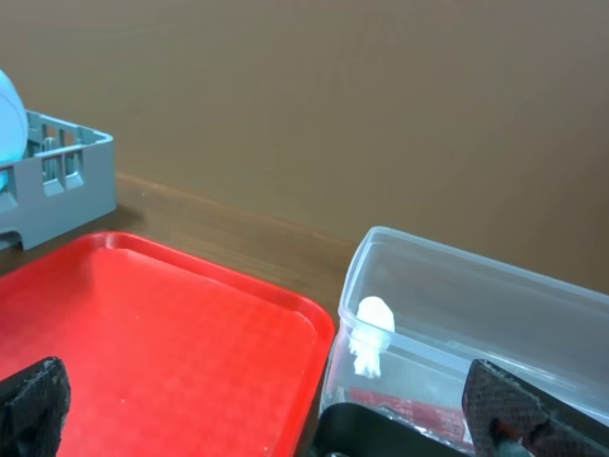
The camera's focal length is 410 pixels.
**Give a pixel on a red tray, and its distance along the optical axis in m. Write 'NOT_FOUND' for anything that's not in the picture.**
column 118, row 331, 0.347 metres

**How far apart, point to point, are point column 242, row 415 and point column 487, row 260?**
0.266 metres

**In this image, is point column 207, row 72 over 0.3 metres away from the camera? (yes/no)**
Yes

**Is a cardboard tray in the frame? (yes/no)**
No

